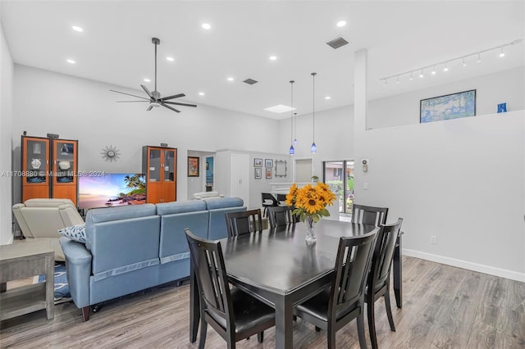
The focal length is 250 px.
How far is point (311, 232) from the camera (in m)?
2.276
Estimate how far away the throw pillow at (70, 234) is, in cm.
259.2
